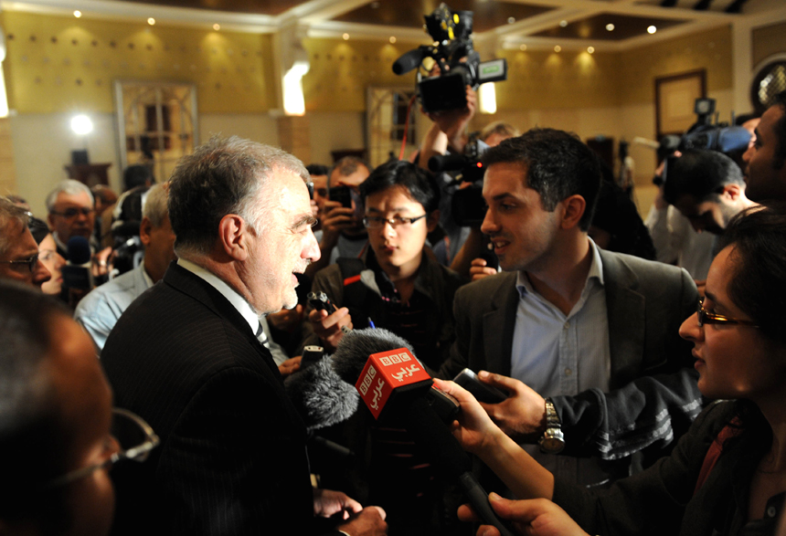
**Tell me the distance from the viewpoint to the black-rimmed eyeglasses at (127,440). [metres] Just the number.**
0.73

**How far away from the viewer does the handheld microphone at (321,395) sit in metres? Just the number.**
1.26

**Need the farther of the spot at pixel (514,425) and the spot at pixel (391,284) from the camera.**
spot at pixel (391,284)

